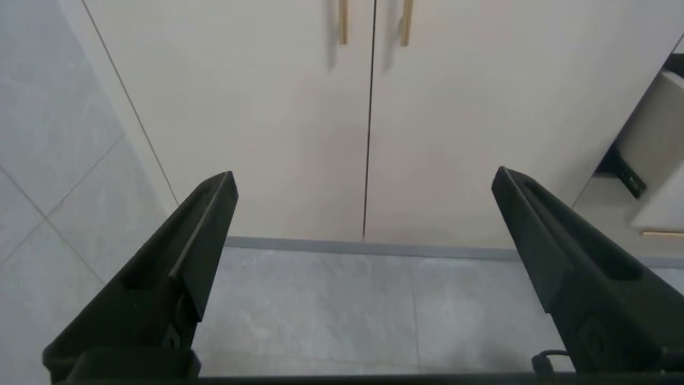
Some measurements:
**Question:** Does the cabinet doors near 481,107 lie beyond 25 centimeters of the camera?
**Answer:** Yes.

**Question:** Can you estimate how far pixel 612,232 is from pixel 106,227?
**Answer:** 97.0 centimeters.

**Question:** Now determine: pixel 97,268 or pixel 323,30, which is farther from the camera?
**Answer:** Pixel 97,268.

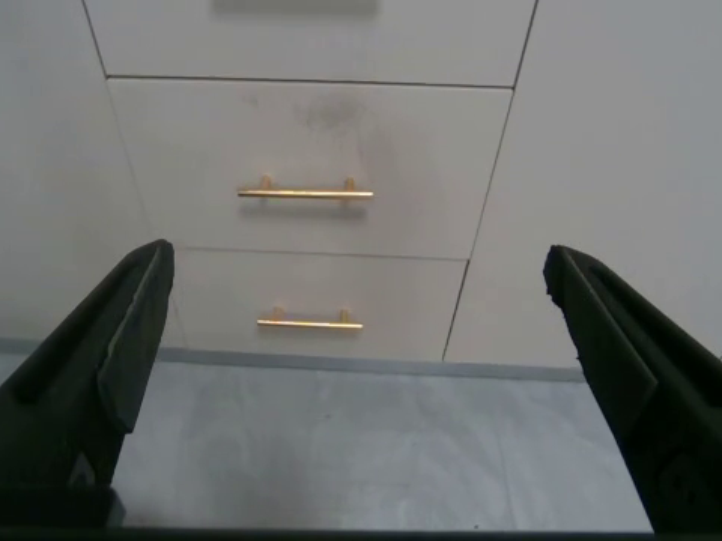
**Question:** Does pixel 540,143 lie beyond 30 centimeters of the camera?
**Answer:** Yes.

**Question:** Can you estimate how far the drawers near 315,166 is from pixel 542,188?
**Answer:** 26.0 centimeters.

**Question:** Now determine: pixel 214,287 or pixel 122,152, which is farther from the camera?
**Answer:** Pixel 214,287.

